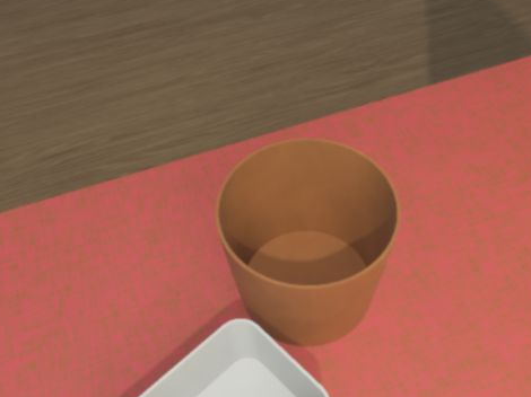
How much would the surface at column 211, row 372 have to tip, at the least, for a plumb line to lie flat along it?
around 0°

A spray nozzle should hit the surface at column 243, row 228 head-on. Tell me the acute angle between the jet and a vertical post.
around 86°

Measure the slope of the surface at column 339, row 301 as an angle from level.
around 86°

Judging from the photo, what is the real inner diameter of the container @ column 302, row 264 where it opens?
around 10.8 cm

